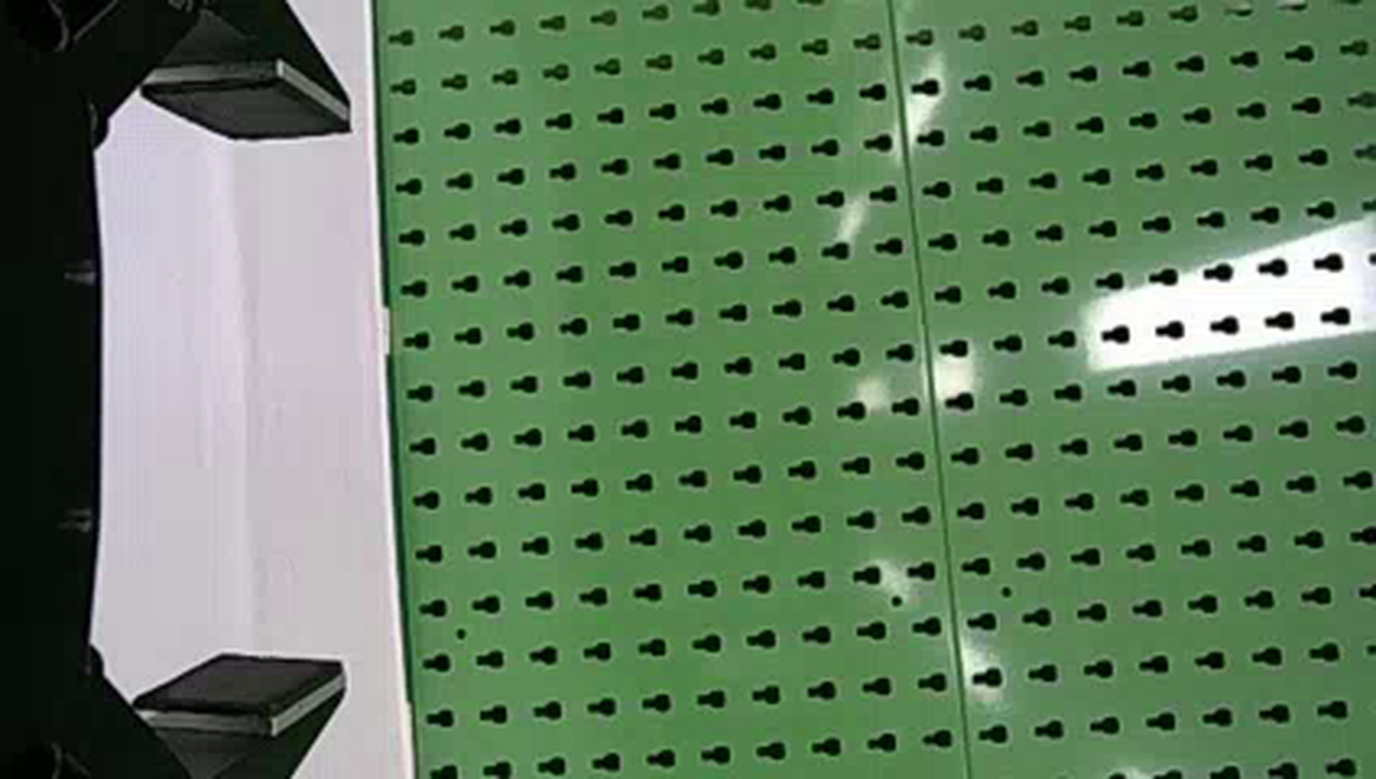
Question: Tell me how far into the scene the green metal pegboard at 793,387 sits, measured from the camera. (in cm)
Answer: 61.4

